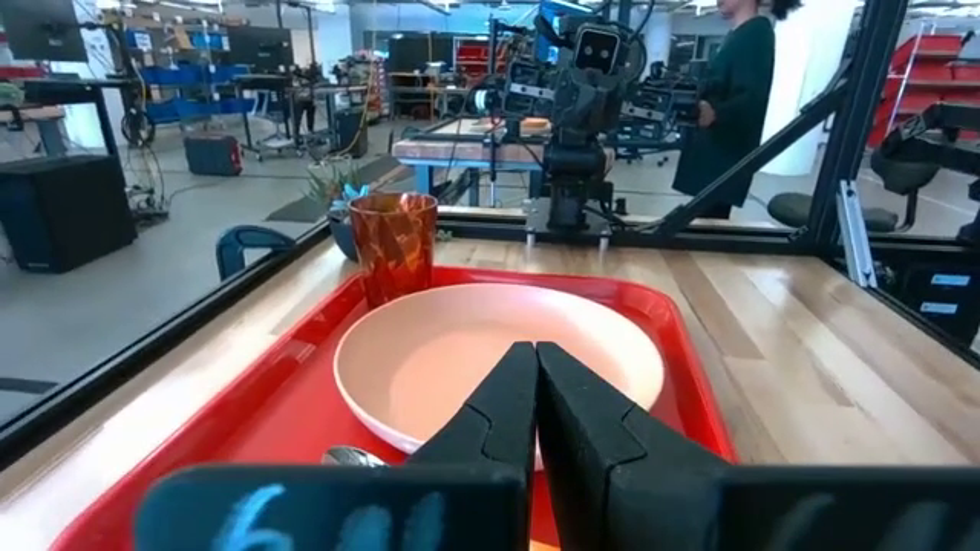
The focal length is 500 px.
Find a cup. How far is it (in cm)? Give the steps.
Location: (392, 216)
Edges: (358, 253), (433, 240)
Size in pixels = √((433 − 358)² + (253 − 240)²) = 76 px
True size ≈ 7.8 cm
Distance = focal length × true size / size in pixels = 500 × 7.8 / 76 = 51.3 cm
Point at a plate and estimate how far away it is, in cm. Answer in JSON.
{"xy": [420, 351], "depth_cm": 44.2}
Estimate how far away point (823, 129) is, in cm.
65.3
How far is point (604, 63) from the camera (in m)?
0.568
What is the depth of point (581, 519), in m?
0.071
